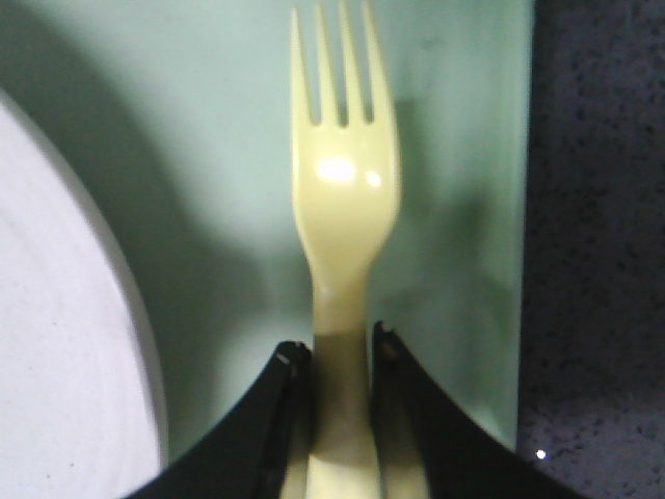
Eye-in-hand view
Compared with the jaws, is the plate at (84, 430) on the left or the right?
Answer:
Left.
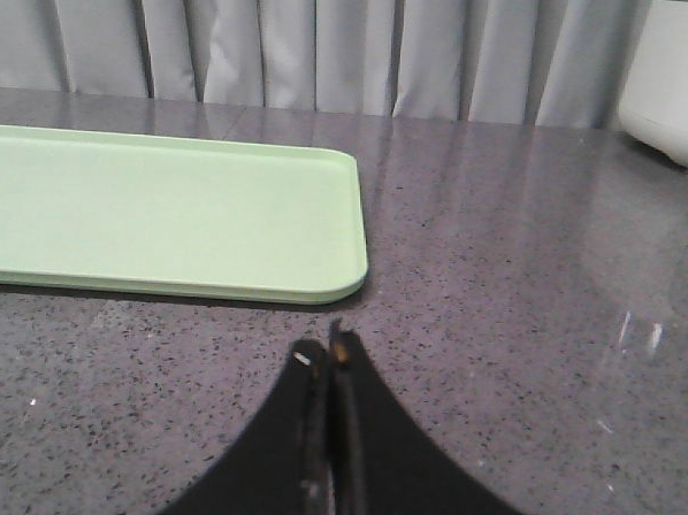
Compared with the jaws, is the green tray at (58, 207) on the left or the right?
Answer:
Left.
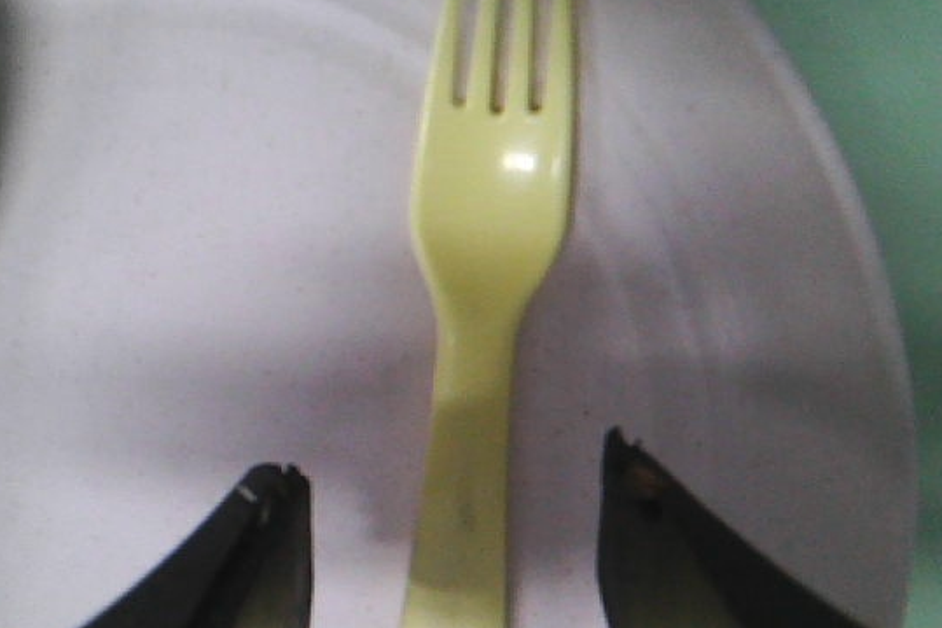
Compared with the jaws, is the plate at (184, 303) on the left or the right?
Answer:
Left.
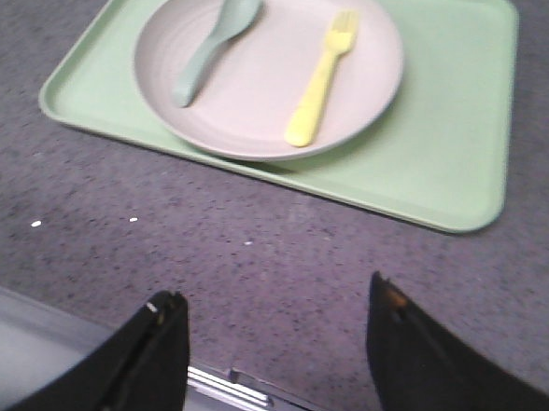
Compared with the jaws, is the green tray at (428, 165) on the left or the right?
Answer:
Right.
